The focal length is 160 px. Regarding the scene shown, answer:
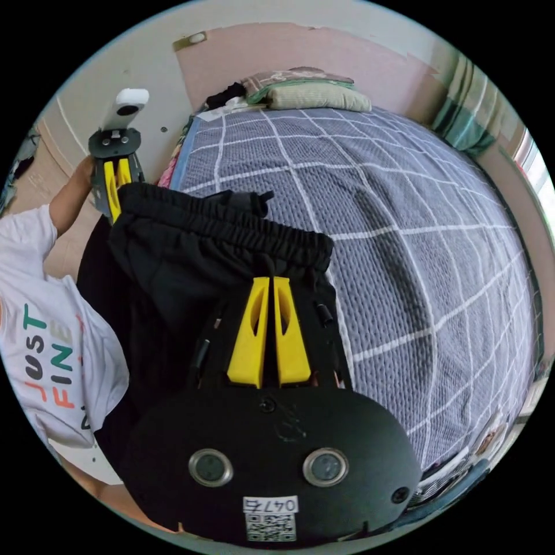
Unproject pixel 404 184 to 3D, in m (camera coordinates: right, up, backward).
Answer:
(0.313, 0.241, -0.289)

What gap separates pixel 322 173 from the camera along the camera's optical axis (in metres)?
0.290

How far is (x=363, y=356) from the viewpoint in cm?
19.5

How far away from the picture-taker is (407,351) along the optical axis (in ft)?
0.621

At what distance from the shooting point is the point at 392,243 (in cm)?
23.5

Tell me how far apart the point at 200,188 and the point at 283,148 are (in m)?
0.228

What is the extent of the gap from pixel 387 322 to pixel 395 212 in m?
0.217

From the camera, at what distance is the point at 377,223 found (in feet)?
0.824

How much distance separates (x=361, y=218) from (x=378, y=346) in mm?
214

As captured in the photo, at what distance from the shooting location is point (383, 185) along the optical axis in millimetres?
280

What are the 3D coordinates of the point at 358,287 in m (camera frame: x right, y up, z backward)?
(0.117, -0.009, -0.223)

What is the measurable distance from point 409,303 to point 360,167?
316 mm

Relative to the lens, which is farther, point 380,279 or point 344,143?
point 344,143

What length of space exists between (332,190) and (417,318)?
0.904 feet

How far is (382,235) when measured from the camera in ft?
0.799

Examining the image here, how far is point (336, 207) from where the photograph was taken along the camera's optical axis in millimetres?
267

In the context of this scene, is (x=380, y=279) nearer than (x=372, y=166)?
Yes

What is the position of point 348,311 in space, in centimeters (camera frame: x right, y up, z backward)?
(9.6, -4.2, -21.3)

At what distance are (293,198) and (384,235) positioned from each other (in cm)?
17.6

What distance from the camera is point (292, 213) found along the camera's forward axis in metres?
0.261

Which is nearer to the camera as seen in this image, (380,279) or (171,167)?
(380,279)
